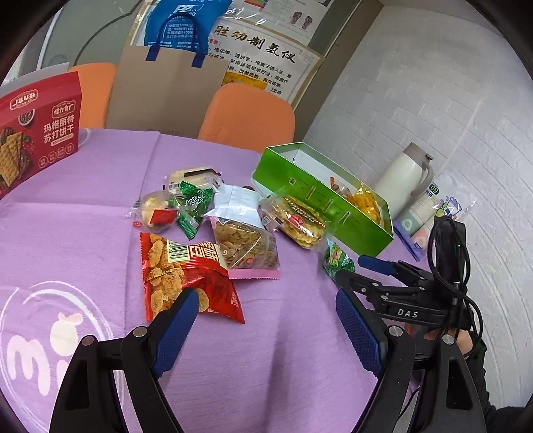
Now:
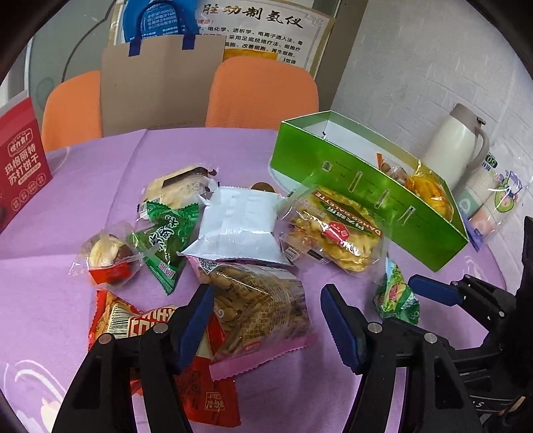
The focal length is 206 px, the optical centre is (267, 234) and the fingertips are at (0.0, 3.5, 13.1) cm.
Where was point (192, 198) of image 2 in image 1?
[208, 185]
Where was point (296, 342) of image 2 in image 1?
[270, 272]
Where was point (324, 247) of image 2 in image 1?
[287, 230]
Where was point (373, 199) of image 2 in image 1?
[322, 206]
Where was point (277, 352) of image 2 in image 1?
[260, 275]
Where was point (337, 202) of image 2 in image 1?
[298, 205]
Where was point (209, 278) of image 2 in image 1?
[222, 228]
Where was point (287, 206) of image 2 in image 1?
[266, 202]
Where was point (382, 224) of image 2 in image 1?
[328, 223]
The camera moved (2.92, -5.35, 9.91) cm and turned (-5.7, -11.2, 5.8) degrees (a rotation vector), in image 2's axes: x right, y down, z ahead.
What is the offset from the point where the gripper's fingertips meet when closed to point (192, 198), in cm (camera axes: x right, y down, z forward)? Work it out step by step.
Match in image 1: (208, 185)
Lens distortion: small
Corrected for the turn = (208, 185) rotated by (5.7, 11.2, -5.8) degrees = (243, 169)
Shift in x = 243 - 192 = 51 px
Pixels from centre = 243 - 267 = -24 px
Depth = (focal length * move right - pixels from centre * move ahead) / shift = (206 * 2.92 - (-24) * 9.91) / 51 = (601.52 - (-237.84)) / 51 = 839.36 / 51 = 16.5 cm
Right of the camera ~ -6.4 cm
Down from the camera ~ -3.1 cm
Offset = (right, down, depth) - fingertips = (-6.4, -3.1, 16.5) - (0.0, 3.5, 13.1) = (-6.4, -6.6, 3.4) cm
If I closed now, would that point be between the fingertips? no
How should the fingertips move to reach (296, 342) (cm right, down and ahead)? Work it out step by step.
Match in image 1: (270, 272)
Lens distortion: too large to triangulate
Depth by eye ~ 12.1 cm
Right of the camera ~ 1.9 cm
Down from the camera ~ 7.1 cm
Offset = (right, down, depth) - fingertips = (1.9, 7.1, 12.1) - (0.0, 3.5, 13.1) = (1.9, 3.6, -1.0) cm
If I closed now, would that point be between the fingertips? no
